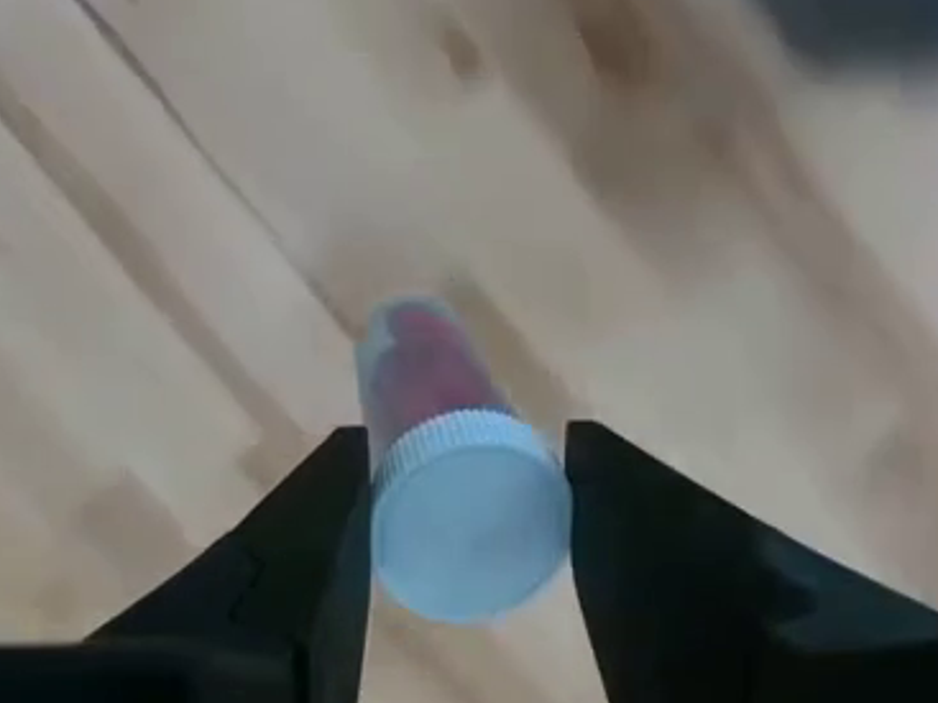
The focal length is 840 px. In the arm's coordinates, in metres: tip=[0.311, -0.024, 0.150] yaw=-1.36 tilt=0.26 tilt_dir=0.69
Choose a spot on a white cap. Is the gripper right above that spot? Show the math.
White cap: at (474, 502)
Where the gripper would land: (484, 469)
Offset right in the picture ≈ -0.001 m
Offset up in the picture ≈ 0.000 m
Picture right, in the arm's axes = (cos(yaw), sin(yaw)) = (cos(-1.36), sin(-1.36)) = (0.209, -0.978)
Picture up, in the arm's axes = (-sin(yaw), cos(yaw)) = (0.978, 0.209)
Move = offset right × picture right + offset up × picture up = -0.001 × (0.209, -0.978) + 0.000 × (0.978, 0.209) = (0.000, 0.001) m
Goal = tip + move = (0.311, -0.024) + (0.000, 0.001) = (0.311, -0.023) m
Length of the move = √(0.000² + 0.001²) = 0.001 m
Lined up (within 0.02 m)? 0.001 < 0.02, so yes
